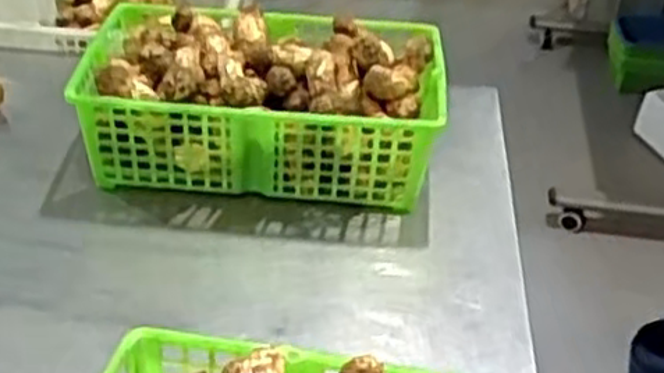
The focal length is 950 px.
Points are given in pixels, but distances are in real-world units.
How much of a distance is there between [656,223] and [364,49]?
135.9 centimetres

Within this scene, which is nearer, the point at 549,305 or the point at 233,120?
the point at 233,120

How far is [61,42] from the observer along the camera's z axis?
1.040 meters

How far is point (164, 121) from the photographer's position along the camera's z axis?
2.655 feet

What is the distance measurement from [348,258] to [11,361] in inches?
11.42

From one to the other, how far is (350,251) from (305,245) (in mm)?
40

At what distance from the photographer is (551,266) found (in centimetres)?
192.6

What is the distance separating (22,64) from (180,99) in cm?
34.8

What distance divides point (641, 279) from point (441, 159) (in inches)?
45.85

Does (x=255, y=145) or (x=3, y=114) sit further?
(x=3, y=114)

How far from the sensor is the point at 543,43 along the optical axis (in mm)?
2475

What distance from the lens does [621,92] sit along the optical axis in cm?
235.9

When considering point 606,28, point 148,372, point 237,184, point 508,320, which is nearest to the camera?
point 148,372

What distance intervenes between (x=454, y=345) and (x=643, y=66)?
1727 mm

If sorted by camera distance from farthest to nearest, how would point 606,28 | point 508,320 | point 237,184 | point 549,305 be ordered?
1. point 606,28
2. point 549,305
3. point 237,184
4. point 508,320

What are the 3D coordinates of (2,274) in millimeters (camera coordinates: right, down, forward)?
(-270, 72, 764)

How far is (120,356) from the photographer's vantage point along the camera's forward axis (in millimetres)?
564

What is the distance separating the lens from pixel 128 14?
3.123ft

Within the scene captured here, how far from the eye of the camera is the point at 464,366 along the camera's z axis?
73.5 cm

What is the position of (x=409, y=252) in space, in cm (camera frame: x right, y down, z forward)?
(6.8, 5.7, 82.2)

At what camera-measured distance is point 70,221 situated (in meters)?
0.812

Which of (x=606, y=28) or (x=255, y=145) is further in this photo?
(x=606, y=28)

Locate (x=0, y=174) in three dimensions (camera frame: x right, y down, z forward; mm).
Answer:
(-311, -11, 882)
